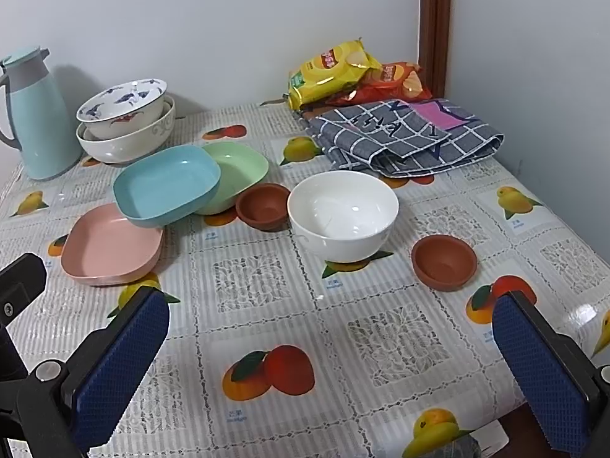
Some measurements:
Question: left or right: which way does the light blue jug go to reach the white bowl near (342, 213)? Answer in JSON.
Answer: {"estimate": "right"}

Question: Is the white bowl near (342, 213) less than 60 millimeters wide? Answer in JSON.
Answer: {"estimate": false}

Question: Imagine someone sliding the white bowl near (342, 213) over to the brown plate near (445, 261). Right or left, in the image? Answer in JSON.
Answer: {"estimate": "right"}

Question: The white bowl near (342, 213) is where the pink plate near (105, 250) has to end up. Which way does it move, left or right? Answer in JSON.
Answer: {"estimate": "right"}

Question: Tell me whether the light blue jug needs to go down or up in the image to reach the pink plate near (105, 250). Answer in JSON.
Answer: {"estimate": "down"}

Question: The white bowl near (342, 213) is the goal: which vertical direction on screen gets the light blue jug there? Answer in JSON.
Answer: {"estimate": "down"}

